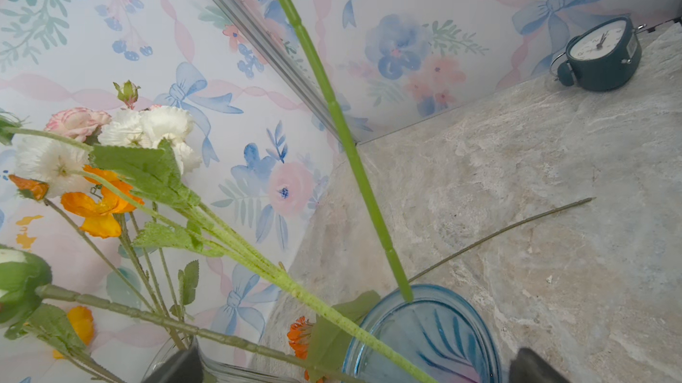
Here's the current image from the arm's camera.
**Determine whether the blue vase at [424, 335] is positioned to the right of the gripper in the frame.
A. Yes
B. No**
A

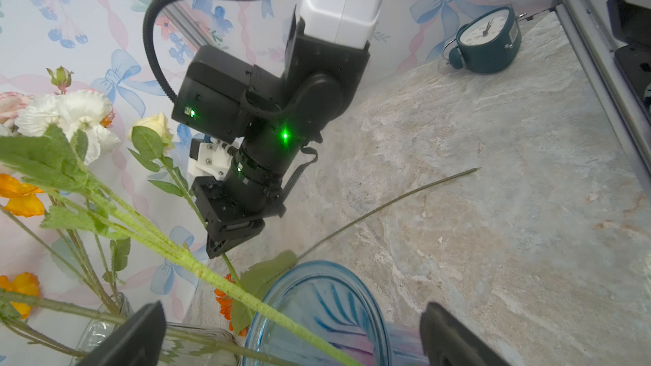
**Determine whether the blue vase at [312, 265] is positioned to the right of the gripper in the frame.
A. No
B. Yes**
B

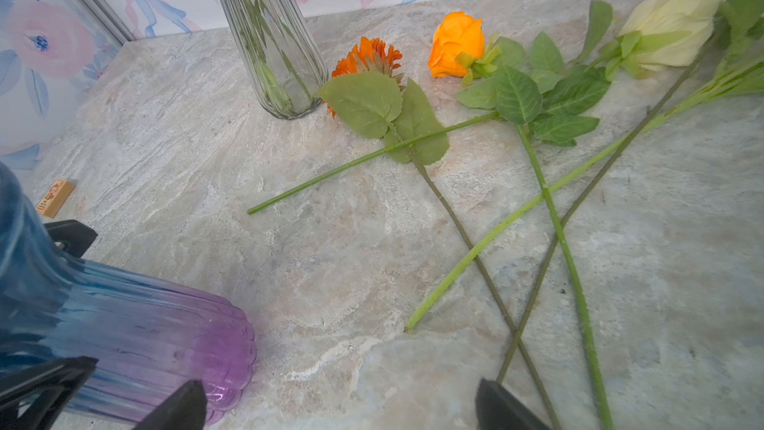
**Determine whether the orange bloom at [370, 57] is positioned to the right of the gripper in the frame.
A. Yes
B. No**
A

